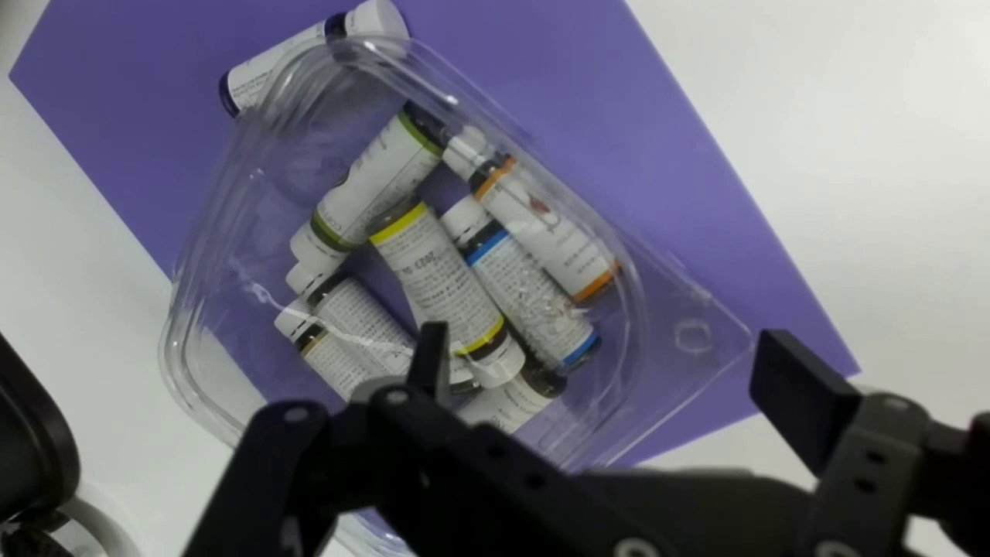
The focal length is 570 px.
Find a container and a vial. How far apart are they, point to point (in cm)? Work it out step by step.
Container: pixel (338, 90), depth ≈ 21.7 cm
Vial: pixel (558, 333), depth ≈ 21.8 cm
Difference in the image plane ≈ 12.6 cm
Depth difference = 21.8 - 21.7 = 0.1 cm
Distance = sqrt(difference in the image plane^2 + depth difference^2) = sqrt(12.6^2 + 0.1^2) = 12.6 cm
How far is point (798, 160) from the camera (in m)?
0.19
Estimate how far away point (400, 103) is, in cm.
22.1
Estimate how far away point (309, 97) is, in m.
0.22
